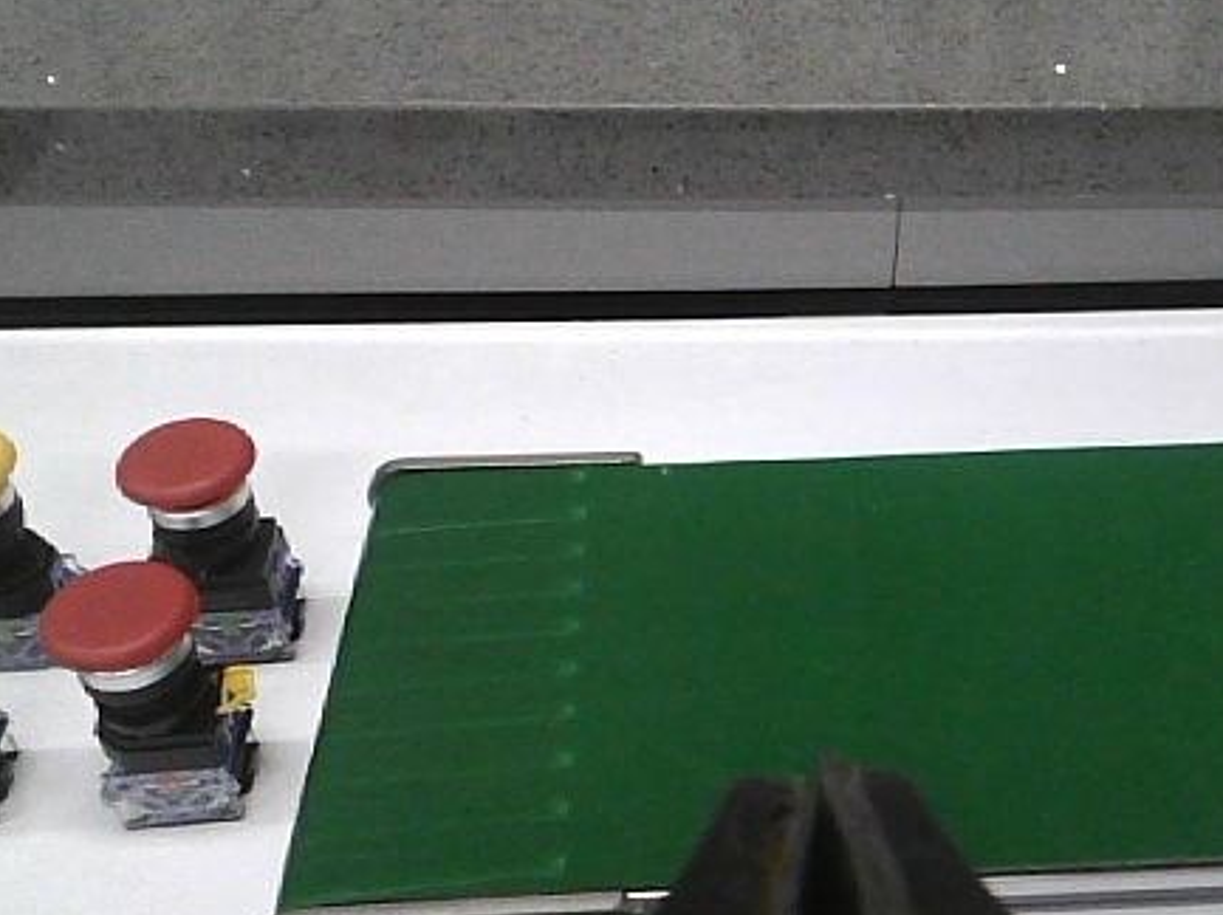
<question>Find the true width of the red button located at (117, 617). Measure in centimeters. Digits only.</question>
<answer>3.7</answer>
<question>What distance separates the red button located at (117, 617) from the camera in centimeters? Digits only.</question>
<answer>35.6</answer>
